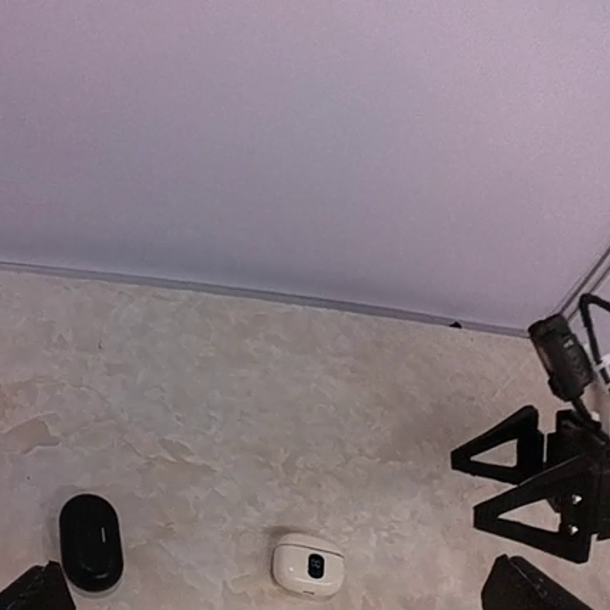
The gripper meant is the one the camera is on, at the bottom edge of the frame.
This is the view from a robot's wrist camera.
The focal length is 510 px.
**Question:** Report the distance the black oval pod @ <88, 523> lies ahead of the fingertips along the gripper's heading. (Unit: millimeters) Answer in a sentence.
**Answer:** The forward distance from the fingertips along the gripper's pointing direction to the black oval pod @ <88, 523> is 154 mm.

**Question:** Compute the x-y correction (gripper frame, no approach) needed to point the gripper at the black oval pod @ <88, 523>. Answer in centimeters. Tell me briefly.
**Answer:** It's 11.6 cm to the left and 14.4 cm down.

